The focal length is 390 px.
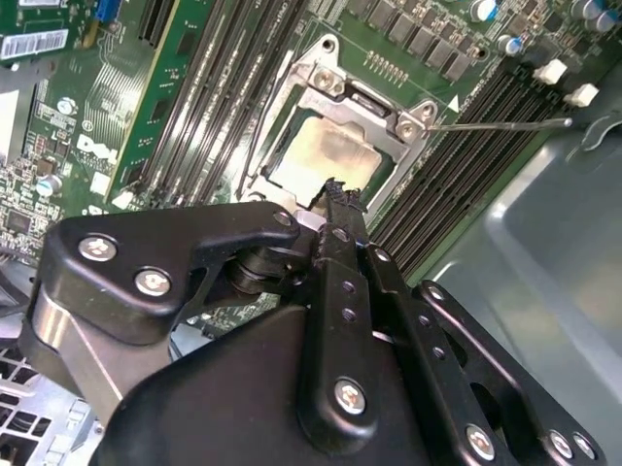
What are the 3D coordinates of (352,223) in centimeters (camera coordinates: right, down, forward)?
(1.6, -0.3, 14.6)

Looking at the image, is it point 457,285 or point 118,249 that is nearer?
point 118,249

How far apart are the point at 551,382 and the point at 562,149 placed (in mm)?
113

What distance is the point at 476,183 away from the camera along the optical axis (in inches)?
8.01

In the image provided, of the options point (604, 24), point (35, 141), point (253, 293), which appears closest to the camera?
point (253, 293)

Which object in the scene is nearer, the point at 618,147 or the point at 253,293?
the point at 253,293

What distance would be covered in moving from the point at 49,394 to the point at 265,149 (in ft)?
0.675

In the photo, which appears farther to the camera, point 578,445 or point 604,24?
point 604,24

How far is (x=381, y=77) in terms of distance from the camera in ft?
0.574

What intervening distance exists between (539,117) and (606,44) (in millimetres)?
39

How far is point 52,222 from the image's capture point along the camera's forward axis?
212 millimetres

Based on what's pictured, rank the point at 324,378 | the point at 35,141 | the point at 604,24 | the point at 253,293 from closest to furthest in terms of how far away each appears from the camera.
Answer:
the point at 324,378, the point at 253,293, the point at 604,24, the point at 35,141

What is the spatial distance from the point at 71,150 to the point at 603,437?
0.247 metres

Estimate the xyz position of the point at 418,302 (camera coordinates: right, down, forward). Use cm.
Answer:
(2.9, 1.9, 10.2)

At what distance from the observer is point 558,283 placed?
0.159 m

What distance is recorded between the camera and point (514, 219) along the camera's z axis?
0.648 feet

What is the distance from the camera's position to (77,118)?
18.2 cm

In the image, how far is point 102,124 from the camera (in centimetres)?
18.4

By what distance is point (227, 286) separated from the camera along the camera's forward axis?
10.6 cm

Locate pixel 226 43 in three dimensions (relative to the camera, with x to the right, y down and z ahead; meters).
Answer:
(-0.035, -0.081, 0.165)

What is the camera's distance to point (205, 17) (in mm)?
156

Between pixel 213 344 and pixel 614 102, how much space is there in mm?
199

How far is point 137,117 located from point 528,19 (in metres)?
0.169
